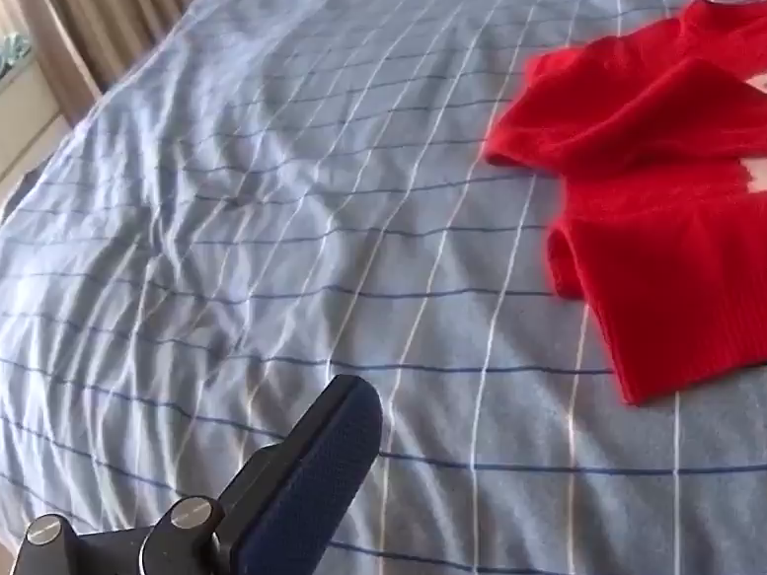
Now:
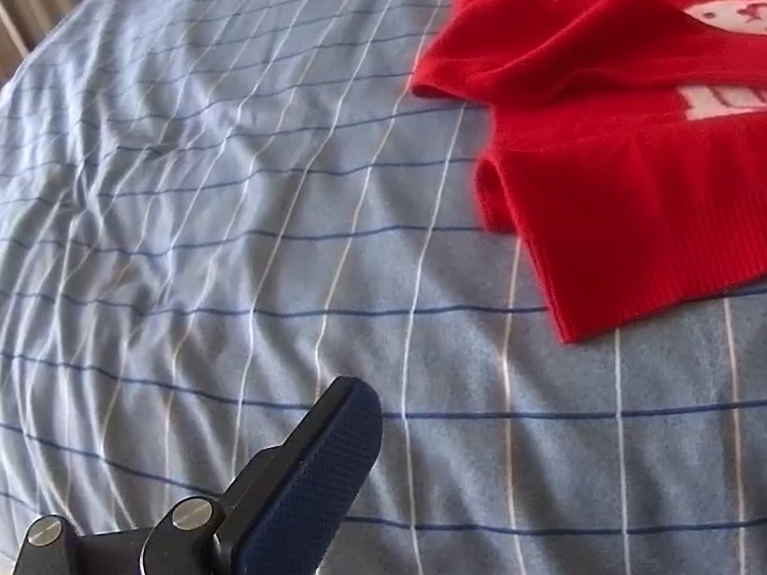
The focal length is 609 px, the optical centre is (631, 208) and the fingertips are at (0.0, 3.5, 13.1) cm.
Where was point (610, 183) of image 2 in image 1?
[673, 253]
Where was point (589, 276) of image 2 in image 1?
[652, 341]
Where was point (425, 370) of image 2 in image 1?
[495, 425]
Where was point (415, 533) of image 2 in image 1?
out of view
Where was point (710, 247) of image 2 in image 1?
out of view
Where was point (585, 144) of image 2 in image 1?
[651, 215]
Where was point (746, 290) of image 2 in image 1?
out of view
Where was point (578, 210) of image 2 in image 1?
[643, 278]
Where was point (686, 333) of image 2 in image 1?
[742, 396]
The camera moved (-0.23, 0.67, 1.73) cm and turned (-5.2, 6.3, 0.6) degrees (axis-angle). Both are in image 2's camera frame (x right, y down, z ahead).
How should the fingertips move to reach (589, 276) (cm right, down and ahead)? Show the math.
Same point in image 1: (652, 341)
Lens distortion: small
With the camera's turn undone = (652, 341) rotated by (5.2, -6.3, -0.6) degrees = (586, 284)
Disparity in y = 284 - 276 = 8 px, too small to triangulate
Estimated depth: about 26.3 cm
Right of the camera = (x - centre x) * depth / focal length = (589 - 631) * 26.3 / 609 = -1.8 cm
Down from the camera = (y - centre y) * depth / focal length = (276 - 208) * 26.3 / 609 = 2.9 cm
From the fingertips = (right, down, depth) - fingertips = (-1.8, 2.9, 26.3) - (0.0, 3.5, 13.1) = (-1.8, -0.6, 13.2) cm
Between the fingers? no
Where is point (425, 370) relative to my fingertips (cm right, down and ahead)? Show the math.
Same point in image 1: (495, 425)
Lens distortion: too large to triangulate
Estimated depth: about 25.3 cm
Right of the camera: about -9.1 cm
Down from the camera: about 7.2 cm
From the fingertips = (right, down, depth) - fingertips = (-9.1, 7.2, 25.3) - (0.0, 3.5, 13.1) = (-9.1, 3.7, 12.2) cm
Between the fingers? no
